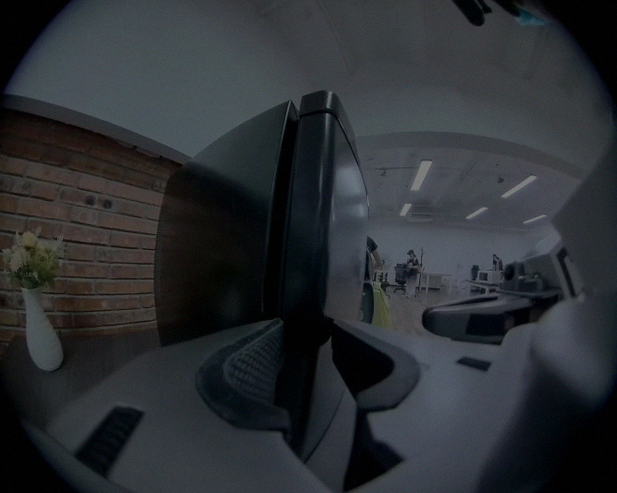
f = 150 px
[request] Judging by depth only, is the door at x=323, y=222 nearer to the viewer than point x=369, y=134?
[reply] yes
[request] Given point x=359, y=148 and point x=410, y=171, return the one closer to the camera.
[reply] point x=359, y=148
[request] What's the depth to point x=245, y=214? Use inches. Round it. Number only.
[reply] 4
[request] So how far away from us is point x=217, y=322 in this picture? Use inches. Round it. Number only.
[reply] 4
